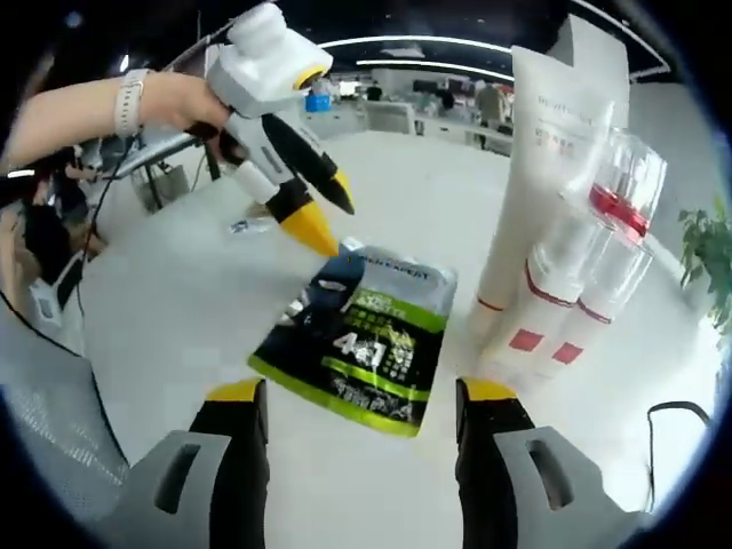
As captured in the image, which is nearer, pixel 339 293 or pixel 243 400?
pixel 243 400

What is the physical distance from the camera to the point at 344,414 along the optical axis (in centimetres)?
12.3

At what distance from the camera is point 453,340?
162mm

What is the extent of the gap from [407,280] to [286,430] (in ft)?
0.489

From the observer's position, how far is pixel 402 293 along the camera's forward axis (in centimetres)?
19.4

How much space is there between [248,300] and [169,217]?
313mm

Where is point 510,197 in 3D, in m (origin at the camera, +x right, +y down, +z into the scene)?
(0.079, -0.041, 0.106)

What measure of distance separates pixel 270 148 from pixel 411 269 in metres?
0.156

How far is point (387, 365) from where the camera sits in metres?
0.147

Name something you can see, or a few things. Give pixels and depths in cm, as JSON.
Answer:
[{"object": "tube", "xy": [549, 160], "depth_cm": 8.0}]

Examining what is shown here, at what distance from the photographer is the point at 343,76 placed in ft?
11.606

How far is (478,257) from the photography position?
238 mm

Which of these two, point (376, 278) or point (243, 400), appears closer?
point (243, 400)

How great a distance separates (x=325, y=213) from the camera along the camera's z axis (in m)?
0.308

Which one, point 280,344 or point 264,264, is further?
point 264,264

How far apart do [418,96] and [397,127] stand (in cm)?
273.5

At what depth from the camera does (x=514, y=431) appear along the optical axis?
0.059 metres

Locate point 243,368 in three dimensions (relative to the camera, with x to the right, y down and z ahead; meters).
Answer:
(-0.081, 0.063, 0.142)
